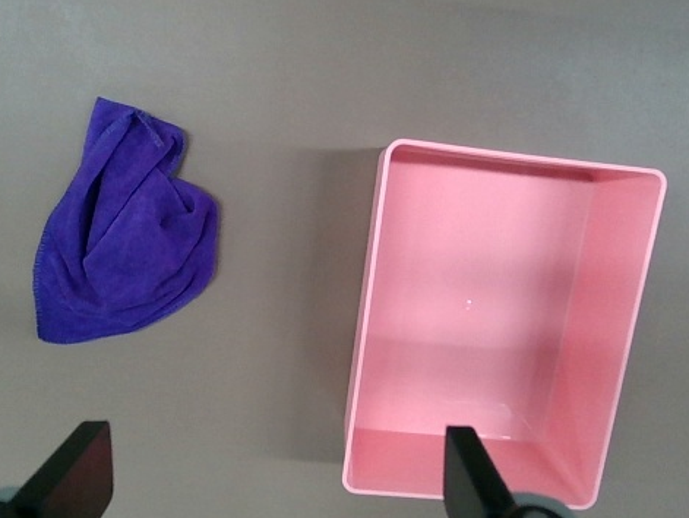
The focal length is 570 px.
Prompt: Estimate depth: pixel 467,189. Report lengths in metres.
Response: roughly 0.571 meters

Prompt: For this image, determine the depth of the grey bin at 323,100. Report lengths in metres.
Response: no grey bin in view

